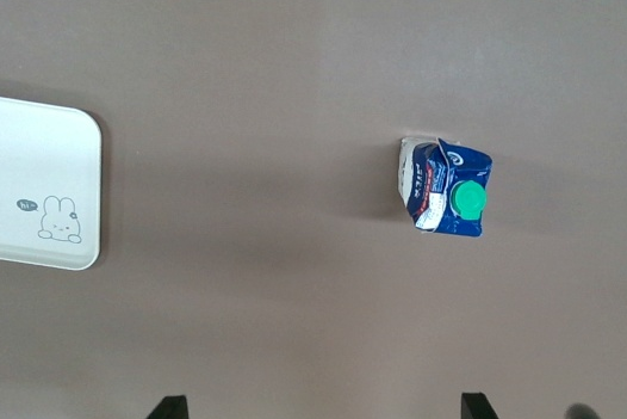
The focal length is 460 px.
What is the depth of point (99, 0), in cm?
56.0
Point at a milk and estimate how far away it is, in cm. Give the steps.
Position in the image: (445, 188)
Edges: (436, 231), (448, 143)
Apparent size = √((448 − 436)² + (231 − 143)²) = 89 px
Actual size ≈ 8.6 cm
Depth = focal length × actual size / apparent size = 460 × 8.6 / 89 = 44.4 cm
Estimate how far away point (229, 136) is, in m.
0.60
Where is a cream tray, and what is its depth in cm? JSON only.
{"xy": [31, 184], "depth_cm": 61.1}
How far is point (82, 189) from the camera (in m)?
0.61
